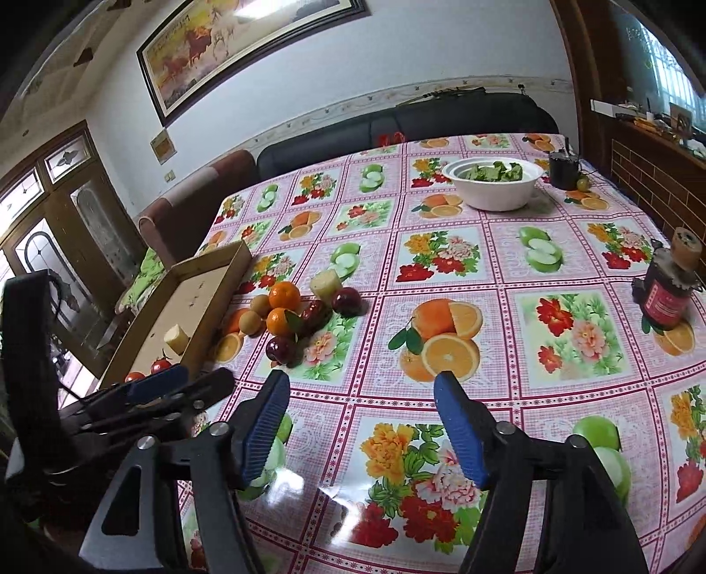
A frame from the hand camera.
the table seen at (485, 247) vs pixel (509, 316) nearer: Pixel (509, 316)
the white bowl seen at (494, 185) vs pixel (238, 233) nearer: The white bowl seen at (494, 185)
pixel (580, 308) vs pixel (280, 514) nearer: Pixel (280, 514)
pixel (510, 149) vs pixel (250, 353) nearer: Pixel (250, 353)
lens-to-pixel (182, 123) distance: 155.2 centimetres
distance the table seen at (485, 247) to pixel (238, 233): 48.9 centimetres
